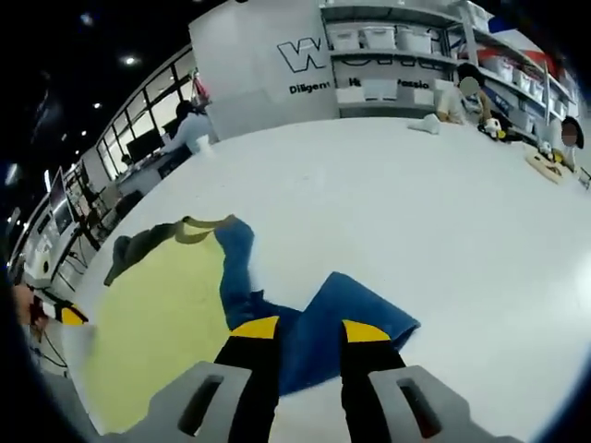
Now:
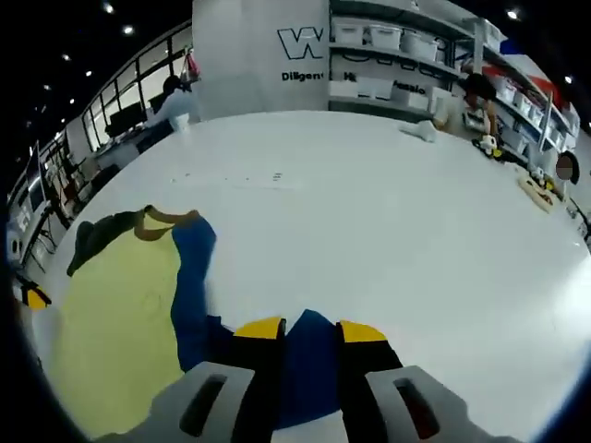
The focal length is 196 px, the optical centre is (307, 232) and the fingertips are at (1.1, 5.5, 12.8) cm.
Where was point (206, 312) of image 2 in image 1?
[251, 291]
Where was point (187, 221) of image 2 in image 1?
[226, 224]
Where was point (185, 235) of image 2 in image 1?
[226, 235]
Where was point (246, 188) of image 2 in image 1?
[276, 192]
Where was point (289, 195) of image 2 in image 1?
[315, 194]
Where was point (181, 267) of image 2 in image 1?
[226, 260]
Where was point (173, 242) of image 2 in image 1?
[216, 241]
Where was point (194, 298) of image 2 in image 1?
[241, 285]
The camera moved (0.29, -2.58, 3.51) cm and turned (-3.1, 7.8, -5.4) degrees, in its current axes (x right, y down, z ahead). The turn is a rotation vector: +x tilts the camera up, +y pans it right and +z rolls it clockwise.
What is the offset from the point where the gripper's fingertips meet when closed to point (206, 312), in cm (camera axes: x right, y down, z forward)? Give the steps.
Match in image 1: (251, 291)
Lens distortion: too large to triangulate
Depth ≈ 13.8 cm
Right of the camera ≈ -8.4 cm
Down from the camera ≈ 6.7 cm
From the fingertips = (right, down, depth) - fingertips = (-8.4, 6.7, 13.8) - (1.1, 5.5, 12.8) = (-9.5, 1.2, 1.0) cm
Between the fingers? no
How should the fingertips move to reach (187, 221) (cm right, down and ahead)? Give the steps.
Match in image 1: (226, 224)
Lens distortion: significant, but it mostly cancels in the depth
Without the rotation = (226, 224) rotated by (3.1, -7.8, 5.4) degrees = (194, 203)
Disparity in y = 203 - 221 = -18 px
Pixels from centre = 203 - 232 = -29 px
Depth = (focal length · move down - pixels from centre · move ahead) / disparity = (196 · (-2.58) - (-29) · 3.51) / (-18) = (-505.68 - (-101.79)) / (-18) = -403.89 / (-18) = 22.4 cm
Right of the camera ≈ -15.8 cm
Down from the camera ≈ -1.4 cm
From the fingertips = (right, down, depth) - fingertips = (-15.8, -1.4, 22.4) - (1.1, 5.5, 12.8) = (-16.9, -6.9, 9.6) cm
Between the fingers? no
